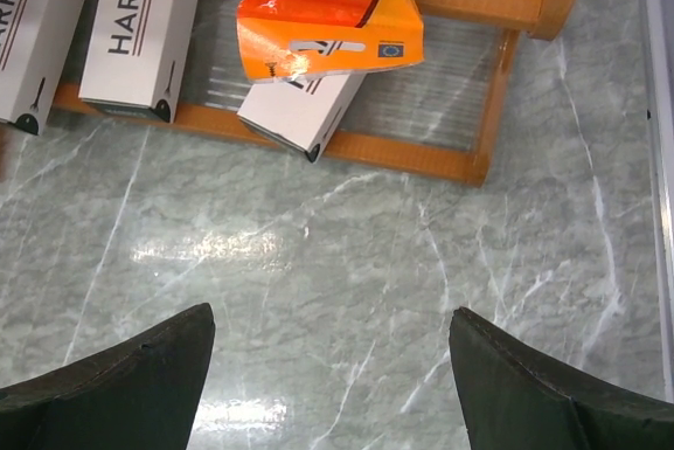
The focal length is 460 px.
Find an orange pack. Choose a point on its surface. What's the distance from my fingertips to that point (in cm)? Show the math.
Where the fingertips would meet: at (327, 317), depth ~ 14.9 cm
Orange pack: at (297, 28), depth ~ 17.5 cm
Ahead = object depth - fingertip depth = 17.5 - 14.9 = 2.6 cm
Right of the fingertips ~ -1.3 cm
Down from the fingertips ~ -10.8 cm
Straight-line distance = sqrt(ahead**2 + right**2 + down**2) = sqrt(2.6**2 + (-1.3)**2 + (-10.8)**2) = 11.2 cm
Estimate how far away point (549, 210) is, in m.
0.344
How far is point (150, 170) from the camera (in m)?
0.380
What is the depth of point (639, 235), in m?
0.337
